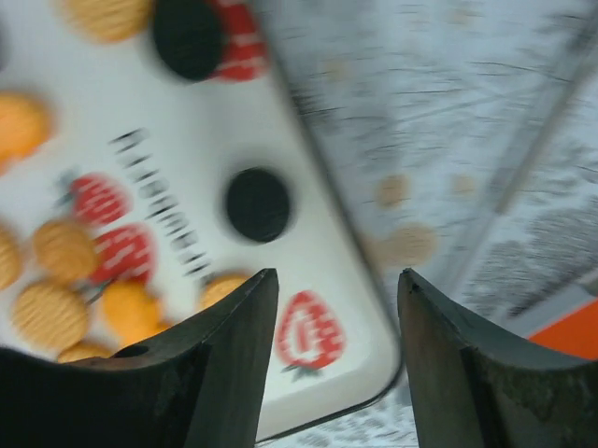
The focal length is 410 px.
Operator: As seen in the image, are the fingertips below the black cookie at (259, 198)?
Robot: Yes.
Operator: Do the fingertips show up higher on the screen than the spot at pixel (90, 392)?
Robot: Yes.
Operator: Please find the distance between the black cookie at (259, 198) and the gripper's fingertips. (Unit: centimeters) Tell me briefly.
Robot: Distance is 10.6 centimetres.
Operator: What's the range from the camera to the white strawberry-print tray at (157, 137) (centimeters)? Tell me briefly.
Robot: The depth is 23.8 centimetres.
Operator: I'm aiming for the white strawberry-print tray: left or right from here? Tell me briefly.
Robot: It's left for the white strawberry-print tray.
